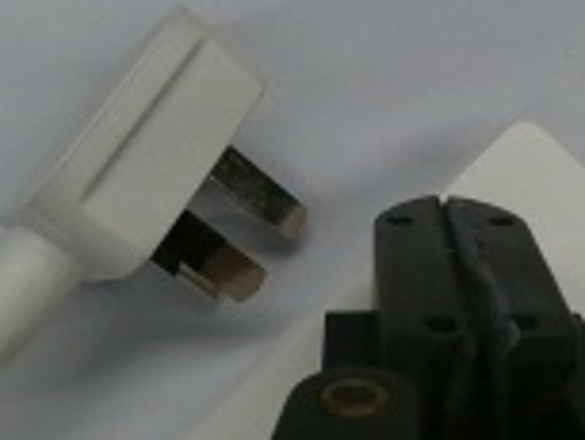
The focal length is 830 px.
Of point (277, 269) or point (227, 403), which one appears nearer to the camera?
point (227, 403)

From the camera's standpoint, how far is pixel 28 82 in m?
0.15

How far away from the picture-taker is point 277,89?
0.489 feet

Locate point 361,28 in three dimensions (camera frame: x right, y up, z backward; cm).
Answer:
(1.3, 3.4, -15.2)

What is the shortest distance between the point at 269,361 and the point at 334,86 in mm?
58

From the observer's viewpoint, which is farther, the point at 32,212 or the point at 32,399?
the point at 32,399

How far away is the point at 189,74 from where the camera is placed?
0.11 meters

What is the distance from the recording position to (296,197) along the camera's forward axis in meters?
0.14

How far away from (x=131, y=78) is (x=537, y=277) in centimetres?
5.7

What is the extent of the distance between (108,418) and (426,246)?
0.215 feet

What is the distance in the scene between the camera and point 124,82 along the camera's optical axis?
0.11 metres

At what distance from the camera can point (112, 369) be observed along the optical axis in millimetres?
136

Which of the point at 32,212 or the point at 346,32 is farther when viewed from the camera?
the point at 346,32

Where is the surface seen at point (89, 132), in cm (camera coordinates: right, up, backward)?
(-2.4, 1.1, -10.6)

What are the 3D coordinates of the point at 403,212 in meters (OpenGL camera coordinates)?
(0.014, 0.001, -0.101)

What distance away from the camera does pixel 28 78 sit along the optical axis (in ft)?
0.49

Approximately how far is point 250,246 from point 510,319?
0.07 metres

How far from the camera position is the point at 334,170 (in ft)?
0.47

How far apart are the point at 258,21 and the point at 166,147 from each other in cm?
5.1

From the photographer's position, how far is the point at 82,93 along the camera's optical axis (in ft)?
0.49

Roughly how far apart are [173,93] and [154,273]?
0.04 metres
